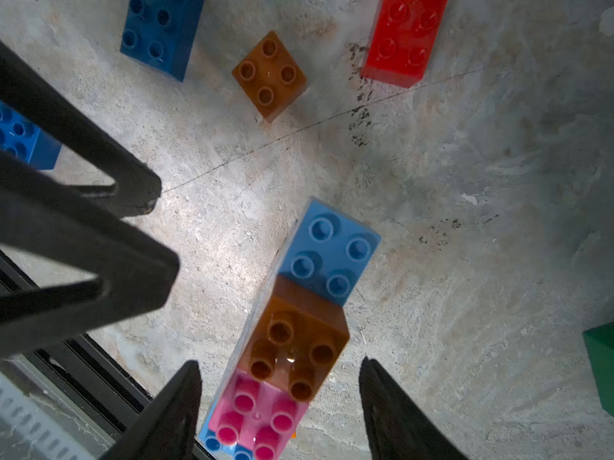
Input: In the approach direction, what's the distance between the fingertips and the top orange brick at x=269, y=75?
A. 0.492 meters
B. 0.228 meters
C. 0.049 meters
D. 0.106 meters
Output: D
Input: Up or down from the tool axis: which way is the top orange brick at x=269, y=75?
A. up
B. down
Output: A
